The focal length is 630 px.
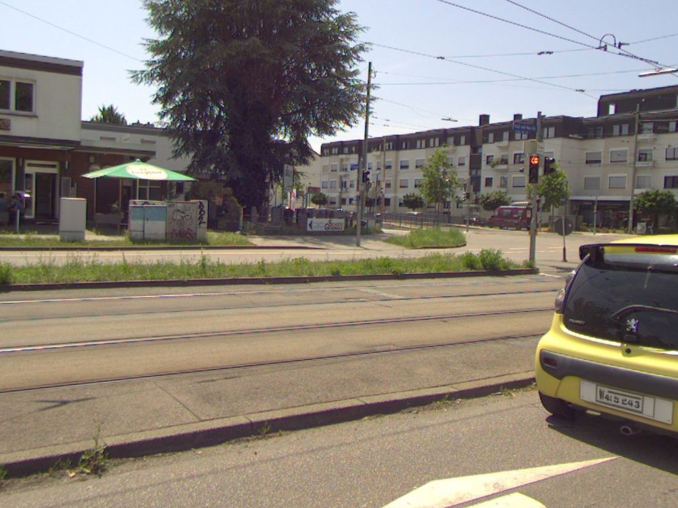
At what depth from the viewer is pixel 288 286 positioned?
11.4m

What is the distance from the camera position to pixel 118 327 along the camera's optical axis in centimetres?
708

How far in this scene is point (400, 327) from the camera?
7.95 metres

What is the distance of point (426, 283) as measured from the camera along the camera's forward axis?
12.7 m

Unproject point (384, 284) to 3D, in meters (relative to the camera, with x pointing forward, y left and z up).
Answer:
(12.29, -0.84, -0.57)

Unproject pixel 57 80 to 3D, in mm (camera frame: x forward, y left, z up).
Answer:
(25356, 11815, 7008)

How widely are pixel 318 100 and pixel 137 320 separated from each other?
28.7 m

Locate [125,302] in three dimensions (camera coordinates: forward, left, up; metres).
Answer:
(8.76, 3.04, -0.66)

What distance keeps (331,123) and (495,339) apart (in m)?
36.0

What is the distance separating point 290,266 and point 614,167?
2641 inches

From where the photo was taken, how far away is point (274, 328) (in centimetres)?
764

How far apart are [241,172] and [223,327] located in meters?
30.8

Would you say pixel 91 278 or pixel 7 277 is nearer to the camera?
pixel 7 277

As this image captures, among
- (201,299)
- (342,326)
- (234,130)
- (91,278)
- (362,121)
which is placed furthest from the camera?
(362,121)

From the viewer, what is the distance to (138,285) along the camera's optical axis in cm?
1019

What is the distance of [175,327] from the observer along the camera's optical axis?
7.39m

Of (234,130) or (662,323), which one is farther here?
(234,130)

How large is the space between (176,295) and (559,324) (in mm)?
6297

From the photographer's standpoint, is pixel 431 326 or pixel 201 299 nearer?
pixel 431 326

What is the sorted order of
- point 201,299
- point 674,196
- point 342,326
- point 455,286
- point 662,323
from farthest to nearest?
point 674,196, point 455,286, point 201,299, point 342,326, point 662,323

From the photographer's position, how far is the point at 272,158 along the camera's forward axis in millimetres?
37789

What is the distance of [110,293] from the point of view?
9553 mm

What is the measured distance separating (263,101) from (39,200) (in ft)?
45.2
